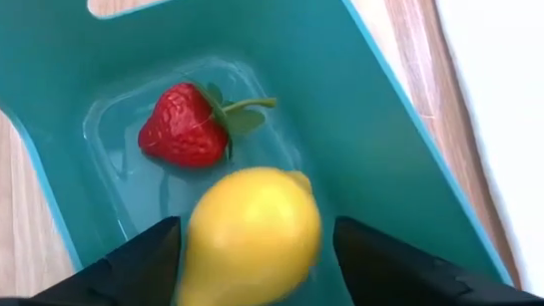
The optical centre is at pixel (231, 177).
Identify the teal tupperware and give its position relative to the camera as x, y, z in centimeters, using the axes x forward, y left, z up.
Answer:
(10.3, 6.1, 2.0)
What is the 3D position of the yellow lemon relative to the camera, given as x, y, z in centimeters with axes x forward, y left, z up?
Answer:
(9.3, -0.7, -1.8)
